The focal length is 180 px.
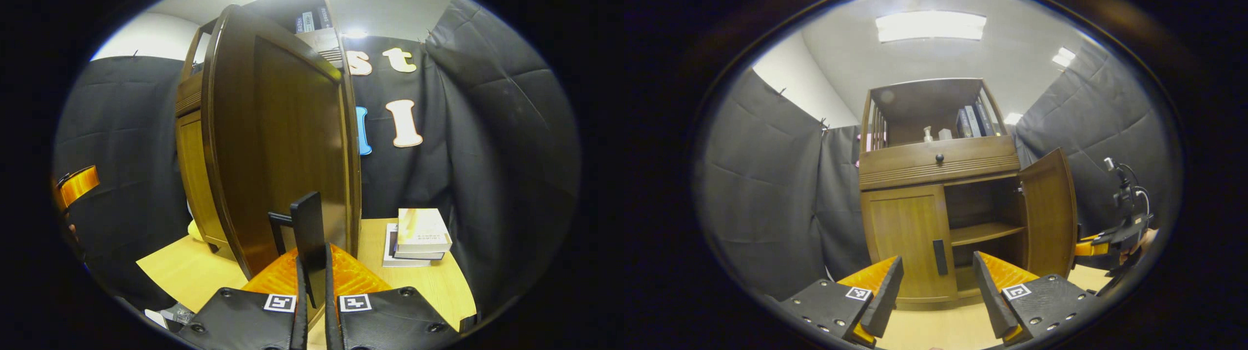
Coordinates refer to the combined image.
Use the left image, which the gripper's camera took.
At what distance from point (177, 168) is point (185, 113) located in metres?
0.701

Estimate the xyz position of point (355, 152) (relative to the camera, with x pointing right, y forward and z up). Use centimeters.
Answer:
(8.5, 33.6, 4.9)

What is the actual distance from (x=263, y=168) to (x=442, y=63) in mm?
1195

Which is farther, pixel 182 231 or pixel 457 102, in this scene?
pixel 182 231

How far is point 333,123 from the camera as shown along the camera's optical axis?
283 millimetres

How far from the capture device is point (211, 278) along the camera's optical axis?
0.429 meters

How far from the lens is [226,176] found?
0.120 meters

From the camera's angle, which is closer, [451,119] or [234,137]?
[234,137]

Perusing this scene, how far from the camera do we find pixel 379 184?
97.6 centimetres

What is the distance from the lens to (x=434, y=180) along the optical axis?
0.850 meters

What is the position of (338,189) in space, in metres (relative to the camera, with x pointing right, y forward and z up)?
(0.047, 0.309, -0.029)

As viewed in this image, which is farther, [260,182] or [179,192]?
[179,192]

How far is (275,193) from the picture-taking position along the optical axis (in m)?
0.163

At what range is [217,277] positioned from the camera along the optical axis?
1.445 feet

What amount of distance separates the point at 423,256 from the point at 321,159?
47.3 cm

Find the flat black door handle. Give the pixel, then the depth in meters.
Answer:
(309,234), 0.114 meters

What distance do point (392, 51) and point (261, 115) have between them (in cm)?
129.6

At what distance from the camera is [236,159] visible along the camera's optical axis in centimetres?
12.6
